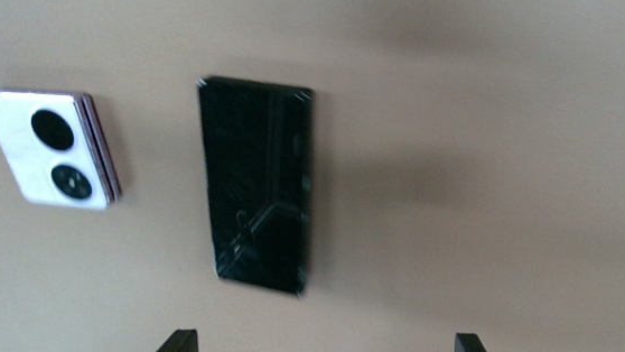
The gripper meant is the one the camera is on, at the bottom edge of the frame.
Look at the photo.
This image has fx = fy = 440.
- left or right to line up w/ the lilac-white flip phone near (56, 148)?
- left
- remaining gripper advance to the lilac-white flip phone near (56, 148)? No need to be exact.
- 15 cm
